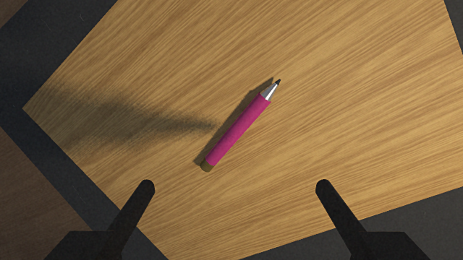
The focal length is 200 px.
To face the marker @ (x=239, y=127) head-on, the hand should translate 5 mm right and 5 mm up.
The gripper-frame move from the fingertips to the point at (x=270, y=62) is 34 mm right, 67 mm up and 99 mm forward.
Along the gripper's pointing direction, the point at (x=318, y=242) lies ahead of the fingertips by 87 mm.
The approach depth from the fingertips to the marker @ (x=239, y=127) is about 87 mm.
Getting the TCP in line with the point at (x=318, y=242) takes 111 mm right and 156 mm down.
